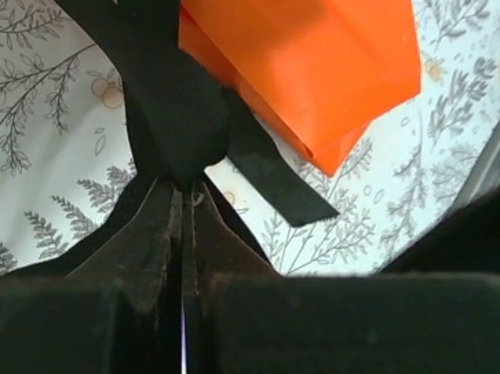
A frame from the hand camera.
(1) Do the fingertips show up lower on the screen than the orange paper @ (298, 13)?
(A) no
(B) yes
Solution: B
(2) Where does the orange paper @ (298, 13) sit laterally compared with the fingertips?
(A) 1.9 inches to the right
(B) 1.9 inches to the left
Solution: A
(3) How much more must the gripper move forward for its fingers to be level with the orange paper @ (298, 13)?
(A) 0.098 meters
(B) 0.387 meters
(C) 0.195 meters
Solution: A
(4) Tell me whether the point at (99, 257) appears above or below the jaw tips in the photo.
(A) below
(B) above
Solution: A
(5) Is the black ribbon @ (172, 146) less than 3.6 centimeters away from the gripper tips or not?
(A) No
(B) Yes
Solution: B
